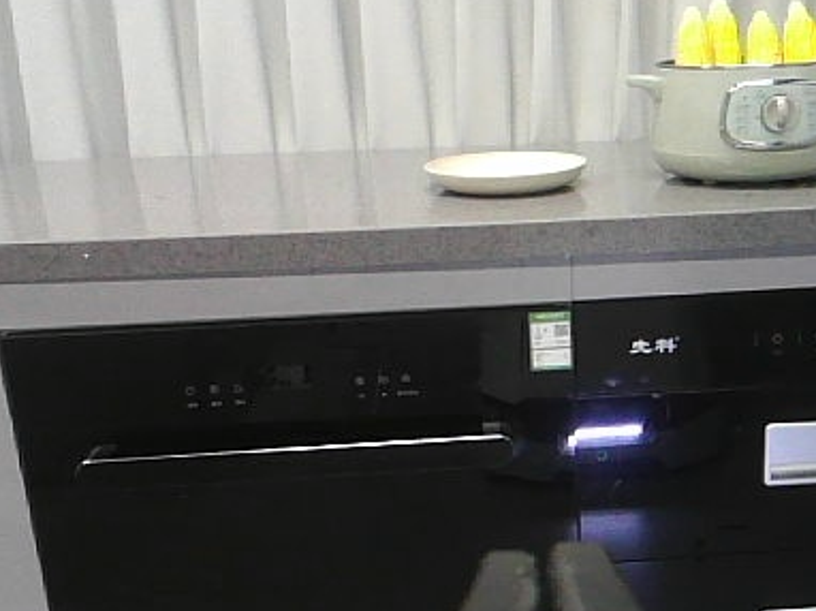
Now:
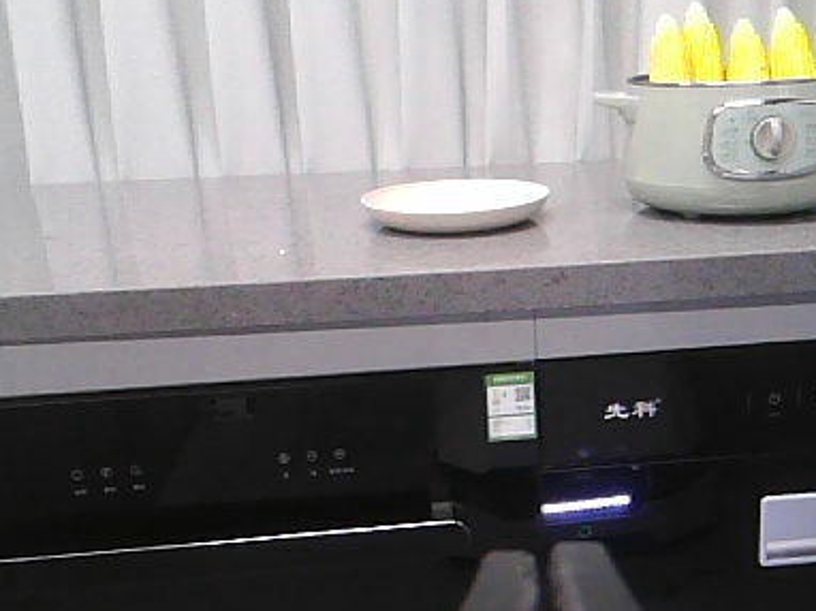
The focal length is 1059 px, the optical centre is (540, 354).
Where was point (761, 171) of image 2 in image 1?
[770, 143]
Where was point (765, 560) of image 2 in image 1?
[769, 481]
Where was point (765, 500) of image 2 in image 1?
[769, 428]
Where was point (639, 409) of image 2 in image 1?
[660, 345]
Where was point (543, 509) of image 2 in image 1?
[576, 433]
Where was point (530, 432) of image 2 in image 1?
[567, 363]
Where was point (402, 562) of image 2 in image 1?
[457, 473]
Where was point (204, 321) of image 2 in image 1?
[296, 262]
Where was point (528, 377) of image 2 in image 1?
[565, 315]
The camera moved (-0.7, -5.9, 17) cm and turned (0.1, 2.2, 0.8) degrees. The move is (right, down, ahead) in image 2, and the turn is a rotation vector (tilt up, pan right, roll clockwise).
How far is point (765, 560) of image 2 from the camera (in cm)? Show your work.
Same point in image 1: (769, 481)
Lens distortion: small
With the camera's turn undone = (769, 481) rotated by (-0.1, -2.2, -0.8) degrees = (729, 479)
Disparity in y = 479 - 560 = -81 px
Pixels from centre = 479 - 354 = 125 px
Depth = (focal length · move down - pixels from centre · move ahead) / disparity = (1059 · (-5.9) - 125 · 17) / (-81) = (-6248.1 - 2125) / (-81) = -8373.1 / (-81) = 103.4 cm
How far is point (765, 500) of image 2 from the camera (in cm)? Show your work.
Same point in image 1: (769, 428)
Lens distortion: small
With the camera's turn undone = (769, 428) rotated by (-0.1, -2.2, -0.8) degrees = (728, 426)
Disparity in y = 426 - 500 = -74 px
Pixels from centre = 426 - 354 = 72 px
Depth = (focal length · move down - pixels from centre · move ahead) / disparity = (1059 · (-5.9) - 72 · 17) / (-74) = (-6248.1 - 1224) / (-74) = -7472.1 / (-74) = 101.0 cm
